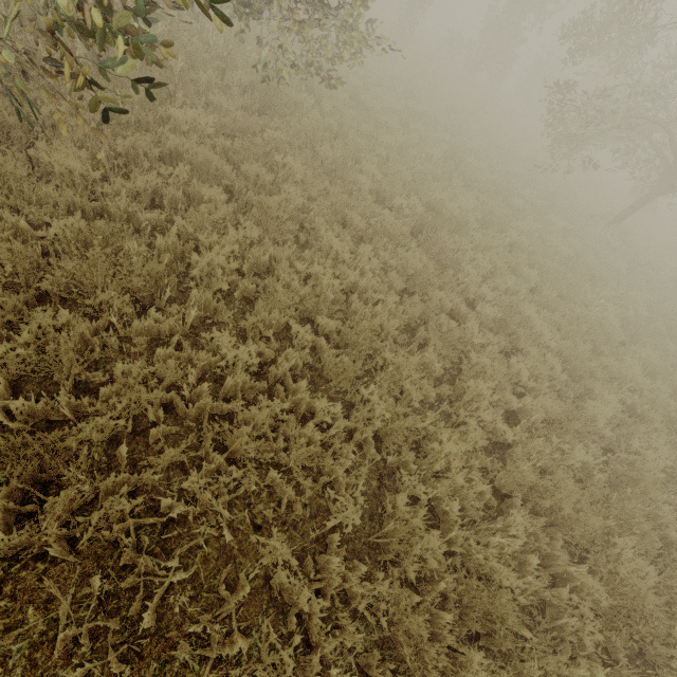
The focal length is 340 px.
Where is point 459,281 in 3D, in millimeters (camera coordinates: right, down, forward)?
(2375, -1110, 6637)

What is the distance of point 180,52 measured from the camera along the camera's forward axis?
24.0 ft

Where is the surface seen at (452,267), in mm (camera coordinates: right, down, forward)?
(2421, -1520, 7207)

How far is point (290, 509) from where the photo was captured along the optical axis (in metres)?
3.36

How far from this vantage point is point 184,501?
304 cm

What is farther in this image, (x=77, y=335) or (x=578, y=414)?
(x=578, y=414)

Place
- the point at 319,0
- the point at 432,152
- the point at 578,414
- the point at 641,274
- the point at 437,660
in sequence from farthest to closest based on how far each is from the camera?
the point at 641,274
the point at 432,152
the point at 319,0
the point at 578,414
the point at 437,660

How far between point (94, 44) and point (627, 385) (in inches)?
416

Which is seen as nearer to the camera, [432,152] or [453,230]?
[453,230]

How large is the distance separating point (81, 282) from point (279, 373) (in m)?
2.41

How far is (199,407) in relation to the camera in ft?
11.1

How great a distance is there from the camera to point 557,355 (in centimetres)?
663

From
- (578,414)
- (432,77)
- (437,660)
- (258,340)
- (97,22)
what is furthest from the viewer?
(432,77)

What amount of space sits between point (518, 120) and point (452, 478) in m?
29.1

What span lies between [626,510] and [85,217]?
788 cm

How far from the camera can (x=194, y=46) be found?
7484 mm

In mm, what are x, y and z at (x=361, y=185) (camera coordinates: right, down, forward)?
(505, -3397, 7523)

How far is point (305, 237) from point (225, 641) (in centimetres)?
535

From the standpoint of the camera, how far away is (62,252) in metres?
3.77

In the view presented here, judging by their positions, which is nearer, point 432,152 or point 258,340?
point 258,340

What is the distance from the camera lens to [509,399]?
4.99 metres

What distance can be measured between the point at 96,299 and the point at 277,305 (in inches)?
74.9

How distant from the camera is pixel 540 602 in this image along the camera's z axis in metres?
3.84
